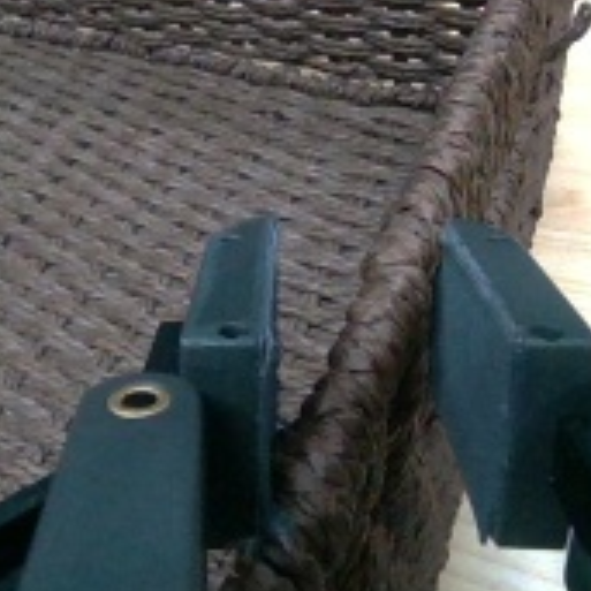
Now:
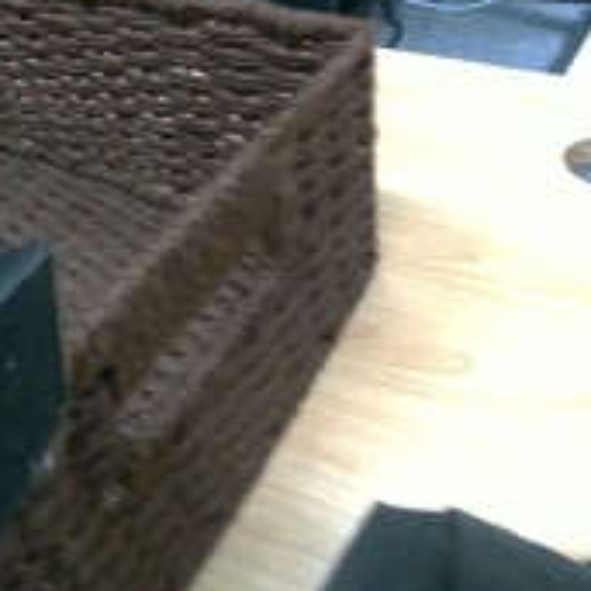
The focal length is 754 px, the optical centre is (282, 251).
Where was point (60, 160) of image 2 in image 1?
[131, 47]
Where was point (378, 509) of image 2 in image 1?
out of view
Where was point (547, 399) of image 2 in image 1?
out of view
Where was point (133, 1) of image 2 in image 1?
out of view
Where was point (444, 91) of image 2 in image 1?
out of view
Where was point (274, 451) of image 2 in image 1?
hidden
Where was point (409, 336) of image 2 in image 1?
out of view
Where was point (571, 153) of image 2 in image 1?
out of view
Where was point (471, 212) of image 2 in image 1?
out of view
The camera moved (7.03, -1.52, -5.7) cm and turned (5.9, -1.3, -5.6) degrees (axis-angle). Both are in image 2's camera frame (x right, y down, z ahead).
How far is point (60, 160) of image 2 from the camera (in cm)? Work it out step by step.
Match in image 1: (131, 47)
Lens distortion: small
Without the rotation = (131, 47) rotated by (-5.9, 1.3, 5.6) degrees = (168, 116)
Parallax in x = 168 − 60 = 108 px
Pixels from centre = 168 − 282 = -114 px
Depth = (focal length × move right − pixels from centre × move ahead) ÷ parallax = (754 × 7.03 − (-114) × (-5.7)) ÷ 108 = (5300.62 − 649.8) ÷ 108 = 4650.82 ÷ 108 = 43.1 cm
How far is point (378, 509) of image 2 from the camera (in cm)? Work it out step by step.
Match in image 1: out of view, so can't triangulate
Depth ≈ 17.9 cm
